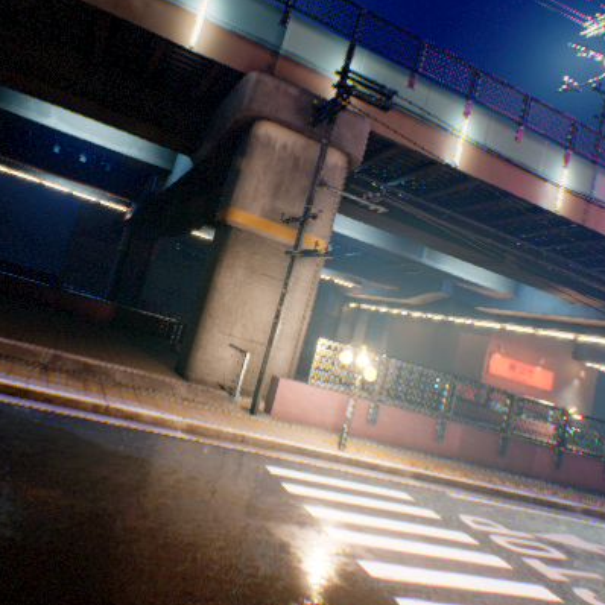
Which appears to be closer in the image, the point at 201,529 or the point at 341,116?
the point at 201,529

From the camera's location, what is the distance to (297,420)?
519 inches

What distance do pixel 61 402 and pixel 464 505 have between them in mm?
8451

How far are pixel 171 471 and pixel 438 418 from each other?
31.7ft

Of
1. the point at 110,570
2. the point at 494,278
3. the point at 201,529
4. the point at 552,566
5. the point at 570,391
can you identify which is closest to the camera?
the point at 110,570

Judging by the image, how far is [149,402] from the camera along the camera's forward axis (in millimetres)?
10224

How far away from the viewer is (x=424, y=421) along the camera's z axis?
1503 cm

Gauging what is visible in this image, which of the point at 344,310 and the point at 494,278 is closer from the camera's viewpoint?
the point at 494,278

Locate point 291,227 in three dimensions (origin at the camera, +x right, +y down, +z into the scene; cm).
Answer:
(-39, -228, 1429)

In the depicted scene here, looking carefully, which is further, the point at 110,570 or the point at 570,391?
the point at 570,391

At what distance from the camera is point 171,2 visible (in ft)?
42.1

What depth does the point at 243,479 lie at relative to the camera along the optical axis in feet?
26.8

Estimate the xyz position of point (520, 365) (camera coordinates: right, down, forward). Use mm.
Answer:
(17002, 4611, 42969)

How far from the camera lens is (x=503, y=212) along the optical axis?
71.1 feet

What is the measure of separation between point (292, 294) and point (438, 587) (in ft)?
29.0

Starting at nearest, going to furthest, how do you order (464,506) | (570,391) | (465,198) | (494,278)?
(464,506), (465,198), (494,278), (570,391)

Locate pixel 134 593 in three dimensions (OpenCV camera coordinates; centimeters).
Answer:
(-145, 244, 432)

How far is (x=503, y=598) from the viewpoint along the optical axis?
23.5 feet

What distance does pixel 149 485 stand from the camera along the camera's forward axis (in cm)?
660

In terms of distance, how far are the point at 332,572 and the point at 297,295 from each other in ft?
30.0

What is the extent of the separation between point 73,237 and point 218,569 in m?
50.5

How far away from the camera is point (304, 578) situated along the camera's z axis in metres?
5.71

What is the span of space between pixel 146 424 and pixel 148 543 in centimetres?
428
